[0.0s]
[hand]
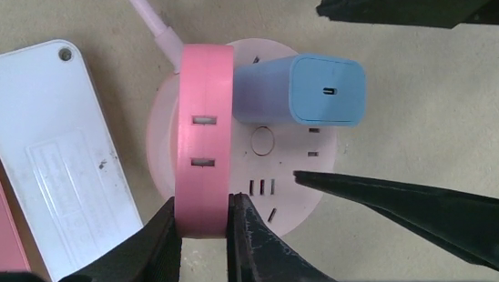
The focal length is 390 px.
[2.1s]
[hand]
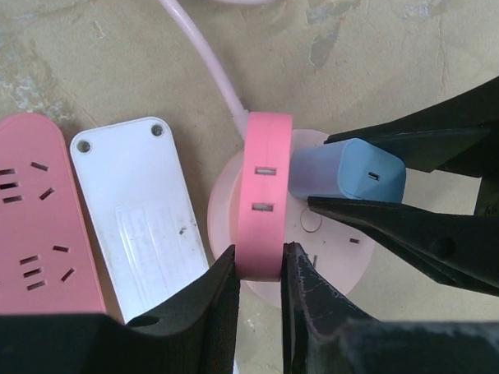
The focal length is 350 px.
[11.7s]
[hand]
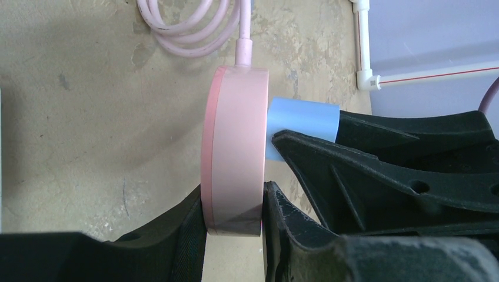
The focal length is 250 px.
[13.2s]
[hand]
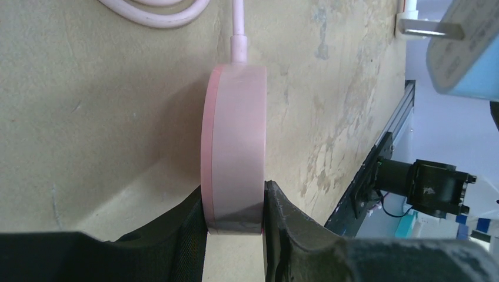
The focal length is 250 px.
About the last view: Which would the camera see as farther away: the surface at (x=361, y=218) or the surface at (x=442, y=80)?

The surface at (x=361, y=218)

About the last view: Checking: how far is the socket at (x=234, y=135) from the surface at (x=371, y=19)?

Approximately 38.3 cm

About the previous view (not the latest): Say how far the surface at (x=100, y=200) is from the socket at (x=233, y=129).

Approximately 14.4 cm

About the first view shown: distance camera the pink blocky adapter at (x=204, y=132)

Approximately 11.8 cm

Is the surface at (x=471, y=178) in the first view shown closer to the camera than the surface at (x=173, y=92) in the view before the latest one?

No

